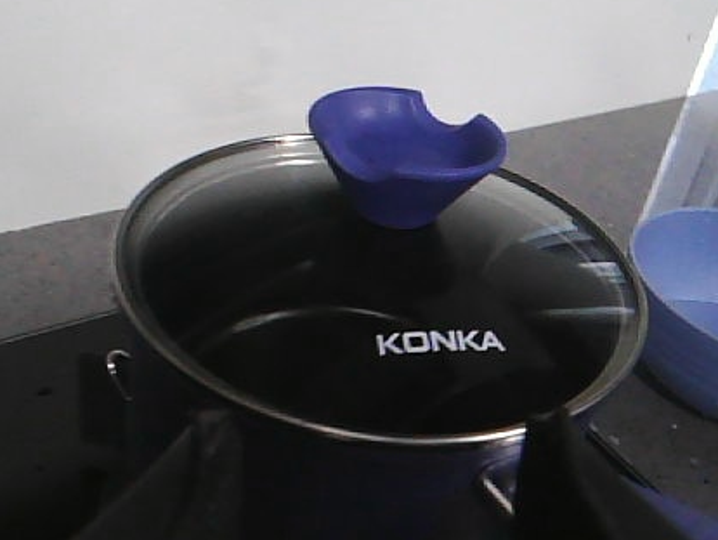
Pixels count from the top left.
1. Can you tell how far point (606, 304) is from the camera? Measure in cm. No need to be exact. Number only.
28
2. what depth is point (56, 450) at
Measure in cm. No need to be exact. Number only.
39
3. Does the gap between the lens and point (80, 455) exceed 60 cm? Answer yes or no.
no
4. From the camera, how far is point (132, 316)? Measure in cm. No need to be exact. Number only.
24
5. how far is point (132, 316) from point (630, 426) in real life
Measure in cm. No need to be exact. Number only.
30
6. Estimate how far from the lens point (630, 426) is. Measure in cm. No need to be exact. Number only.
45
